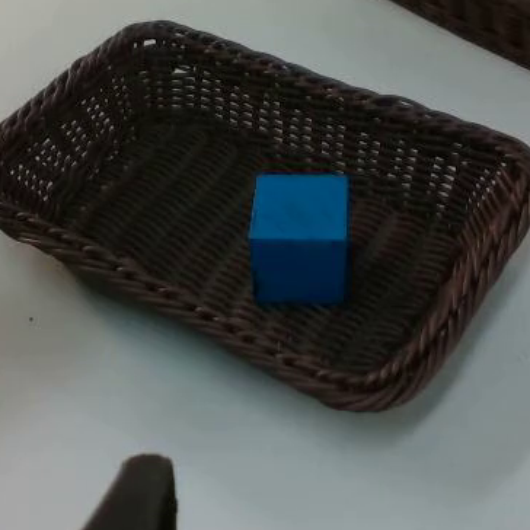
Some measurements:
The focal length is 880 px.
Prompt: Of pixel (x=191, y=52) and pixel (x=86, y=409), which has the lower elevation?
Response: pixel (x=86, y=409)

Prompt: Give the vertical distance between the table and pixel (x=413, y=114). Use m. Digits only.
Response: 0.065

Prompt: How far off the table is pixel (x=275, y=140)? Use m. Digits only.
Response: 0.022

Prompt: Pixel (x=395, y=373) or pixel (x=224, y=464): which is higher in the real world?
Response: pixel (x=395, y=373)

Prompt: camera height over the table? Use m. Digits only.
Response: 0.387

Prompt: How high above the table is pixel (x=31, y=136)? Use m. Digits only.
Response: 0.050

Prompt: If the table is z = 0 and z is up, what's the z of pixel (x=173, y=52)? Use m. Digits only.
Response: 0.052

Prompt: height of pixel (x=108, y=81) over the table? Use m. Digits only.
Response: 0.045

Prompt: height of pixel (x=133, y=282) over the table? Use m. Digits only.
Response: 0.051

